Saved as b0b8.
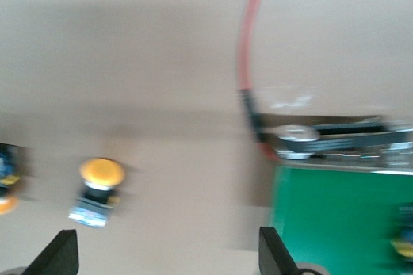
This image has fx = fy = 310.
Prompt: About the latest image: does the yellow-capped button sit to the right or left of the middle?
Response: left

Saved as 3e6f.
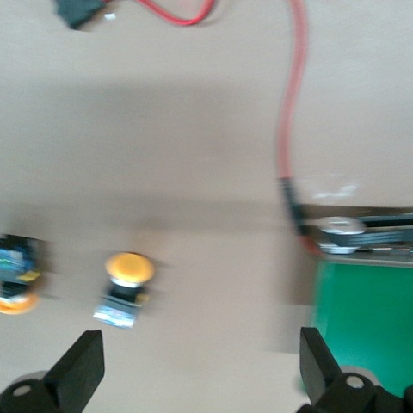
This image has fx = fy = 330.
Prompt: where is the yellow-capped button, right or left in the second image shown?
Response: left

